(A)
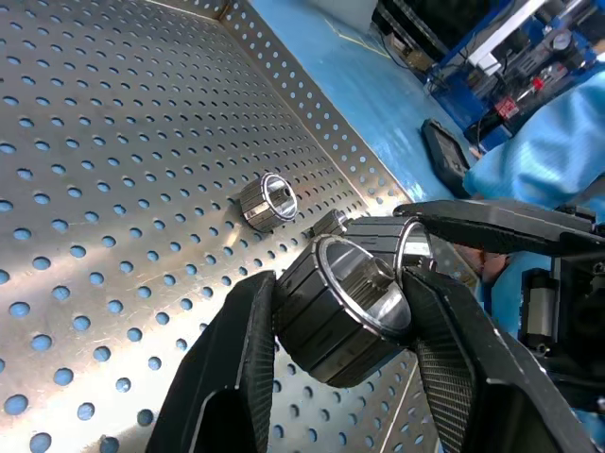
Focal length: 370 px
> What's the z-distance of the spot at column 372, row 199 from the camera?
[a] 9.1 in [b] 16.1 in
b
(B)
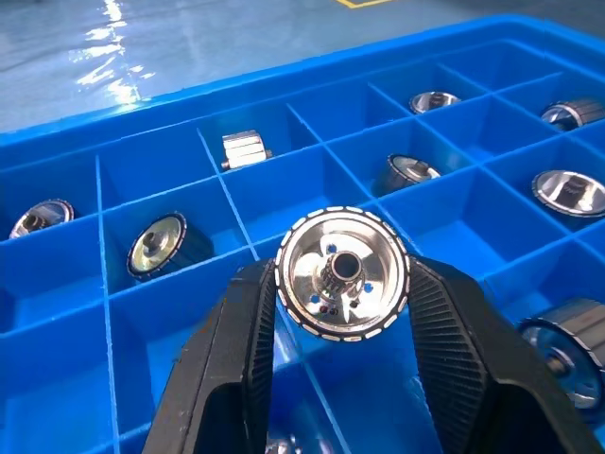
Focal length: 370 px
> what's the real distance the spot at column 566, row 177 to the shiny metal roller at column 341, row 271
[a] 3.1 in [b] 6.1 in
b
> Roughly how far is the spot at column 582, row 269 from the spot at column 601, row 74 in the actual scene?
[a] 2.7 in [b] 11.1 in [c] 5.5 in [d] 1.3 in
c
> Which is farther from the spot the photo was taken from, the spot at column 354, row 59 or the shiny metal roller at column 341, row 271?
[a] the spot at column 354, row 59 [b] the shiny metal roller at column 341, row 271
a
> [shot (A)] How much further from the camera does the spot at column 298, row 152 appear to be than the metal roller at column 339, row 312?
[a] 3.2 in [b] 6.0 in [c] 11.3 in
c
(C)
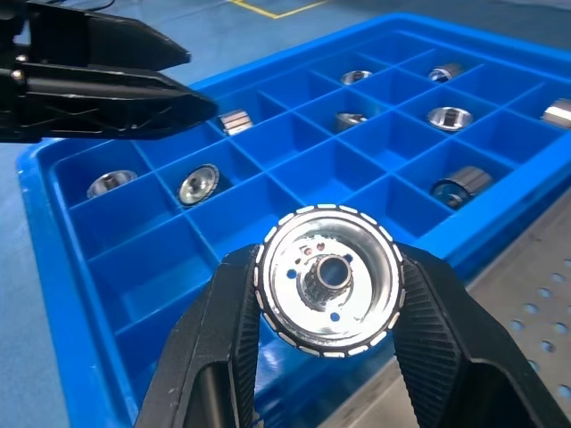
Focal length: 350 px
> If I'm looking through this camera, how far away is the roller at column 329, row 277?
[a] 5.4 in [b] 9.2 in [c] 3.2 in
c
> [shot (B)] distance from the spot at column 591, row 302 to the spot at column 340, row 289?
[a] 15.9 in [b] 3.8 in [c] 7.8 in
b
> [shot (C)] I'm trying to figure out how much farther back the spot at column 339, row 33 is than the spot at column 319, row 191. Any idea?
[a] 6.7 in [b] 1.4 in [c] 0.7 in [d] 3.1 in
d
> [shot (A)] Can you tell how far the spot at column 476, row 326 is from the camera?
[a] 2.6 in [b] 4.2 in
a
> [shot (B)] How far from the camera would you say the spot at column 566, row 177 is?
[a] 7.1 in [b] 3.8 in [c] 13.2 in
a
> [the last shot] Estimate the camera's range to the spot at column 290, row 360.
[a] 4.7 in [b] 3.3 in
a
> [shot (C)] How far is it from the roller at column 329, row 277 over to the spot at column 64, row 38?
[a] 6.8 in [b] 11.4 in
a
